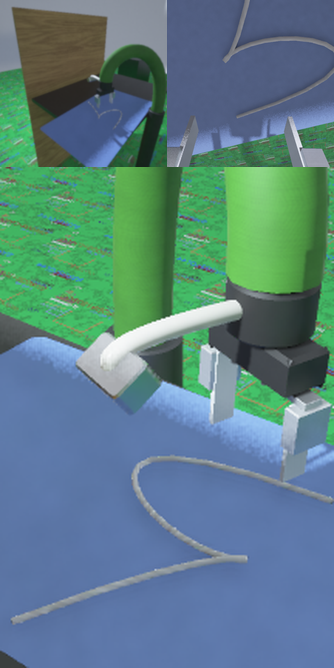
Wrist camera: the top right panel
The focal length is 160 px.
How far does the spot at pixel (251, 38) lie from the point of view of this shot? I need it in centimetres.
Approx. 19.5 cm

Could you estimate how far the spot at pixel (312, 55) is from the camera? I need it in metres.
Approx. 0.216 m

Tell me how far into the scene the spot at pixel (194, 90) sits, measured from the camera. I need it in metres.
Approx. 0.233 m

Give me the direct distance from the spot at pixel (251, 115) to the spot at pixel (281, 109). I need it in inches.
Approx. 2.1 in

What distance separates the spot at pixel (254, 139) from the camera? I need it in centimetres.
Approx. 31.5 cm

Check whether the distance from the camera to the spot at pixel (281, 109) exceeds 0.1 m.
Yes

